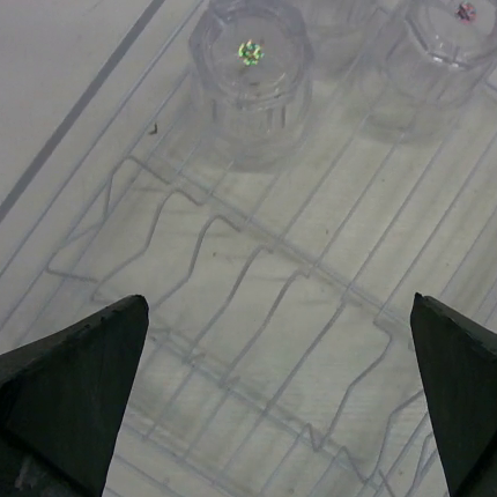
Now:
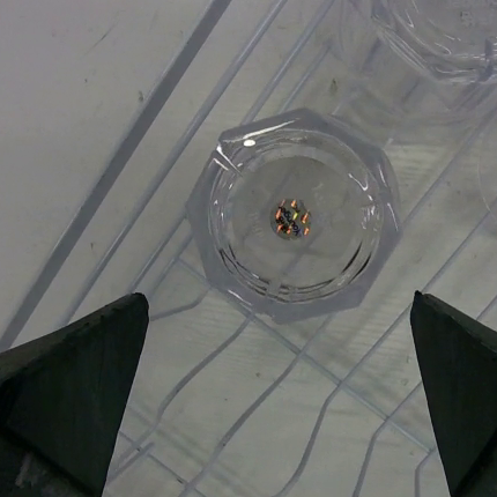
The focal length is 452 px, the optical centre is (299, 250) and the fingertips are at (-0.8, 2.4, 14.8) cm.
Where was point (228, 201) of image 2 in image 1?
[217, 41]
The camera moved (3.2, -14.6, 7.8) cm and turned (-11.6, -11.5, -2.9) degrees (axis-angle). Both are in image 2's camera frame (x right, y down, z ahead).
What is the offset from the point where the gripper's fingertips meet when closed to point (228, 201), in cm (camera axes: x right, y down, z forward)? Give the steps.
Same point in image 1: (217, 41)
Lens distortion: small
Without the rotation = (217, 41) rotated by (11.6, 11.5, 2.9) degrees = (319, -81)
Shift in y = -81 - 201 = -282 px
Pixels from centre = -81 - 250 = -331 px
Depth = (focal length * move down - pixels from centre * move ahead) / shift = (452 * (-14.6) - (-331) * 7.8) / (-282) = (-6599.2 - (-2581.8)) / (-282) = -4017.4 / (-282) = 14.2 cm
Right of the camera = (x - centre x) * depth / focal length = (228 - 299) * 14.2 / 452 = -2.2 cm
Down from the camera = (y - centre y) * depth / focal length = (201 - 250) * 14.2 / 452 = -1.5 cm
Offset = (right, down, depth) - fingertips = (-2.2, -1.5, 14.2) - (-0.8, 2.4, 14.8) = (-1.4, -3.9, -0.6) cm
Would closing now pinch that exact spot? no
